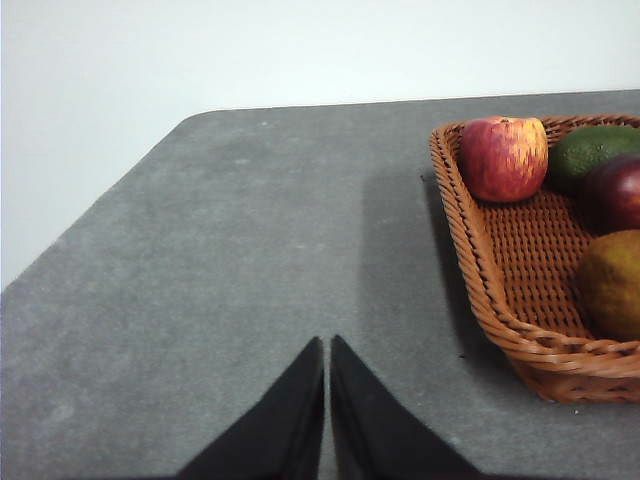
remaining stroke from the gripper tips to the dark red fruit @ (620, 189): 19.9 cm.
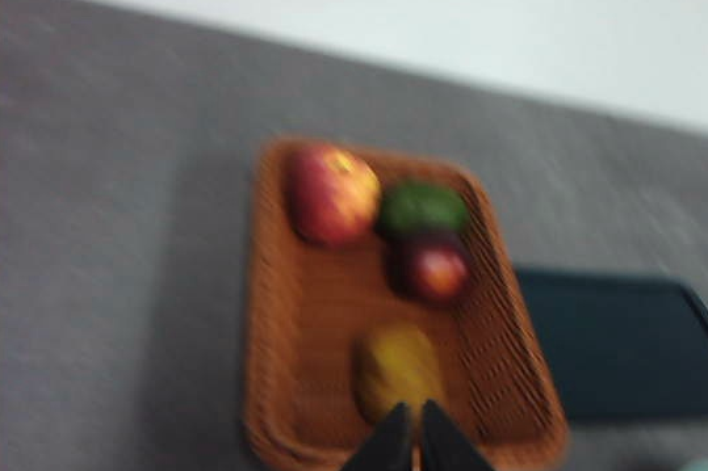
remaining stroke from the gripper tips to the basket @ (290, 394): 22.9 cm.
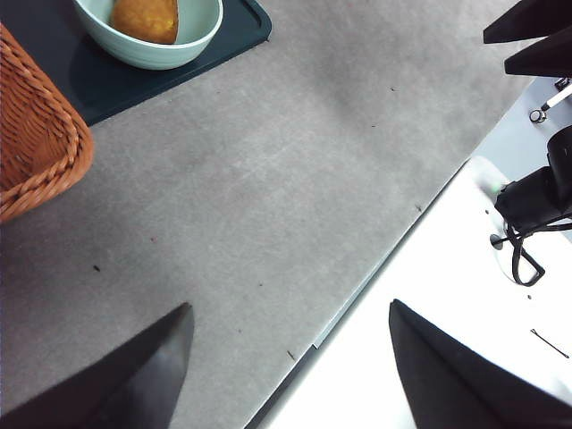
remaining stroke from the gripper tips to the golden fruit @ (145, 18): 26.2 cm.
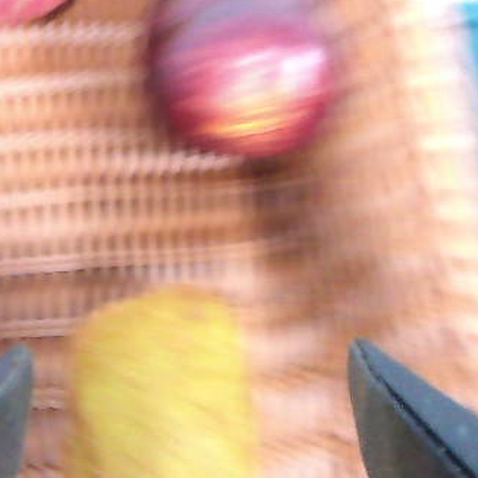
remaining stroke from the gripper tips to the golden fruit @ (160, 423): 3.0 cm.
